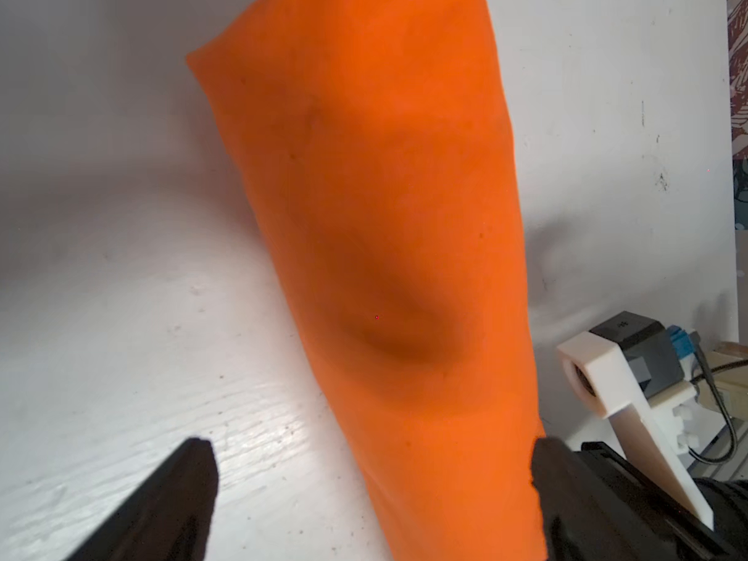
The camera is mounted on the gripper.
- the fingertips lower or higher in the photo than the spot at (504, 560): higher
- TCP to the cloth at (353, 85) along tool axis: 40 mm
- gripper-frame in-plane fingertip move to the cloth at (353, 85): 6 mm to the left, 70 mm up
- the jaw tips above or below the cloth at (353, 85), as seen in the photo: below
